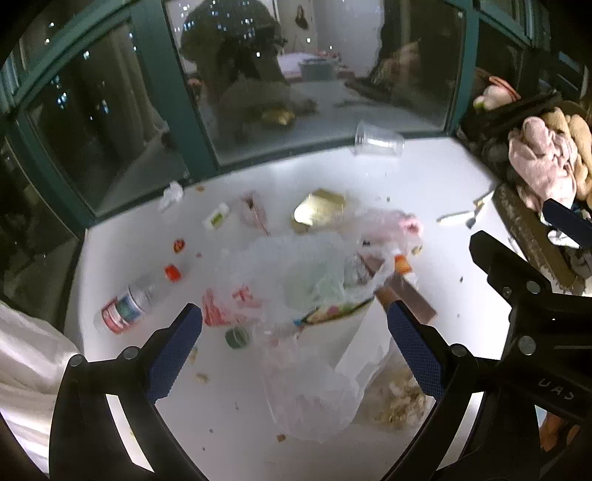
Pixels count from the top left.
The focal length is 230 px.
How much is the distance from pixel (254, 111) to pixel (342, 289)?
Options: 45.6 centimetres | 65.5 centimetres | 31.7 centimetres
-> 45.6 centimetres
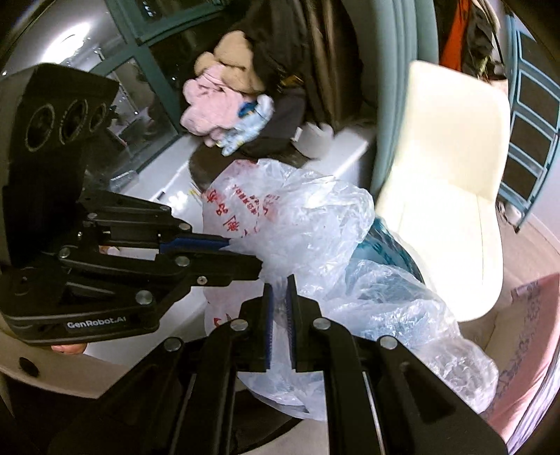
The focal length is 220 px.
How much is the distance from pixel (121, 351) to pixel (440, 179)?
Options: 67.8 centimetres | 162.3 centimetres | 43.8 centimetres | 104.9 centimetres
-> 104.9 centimetres
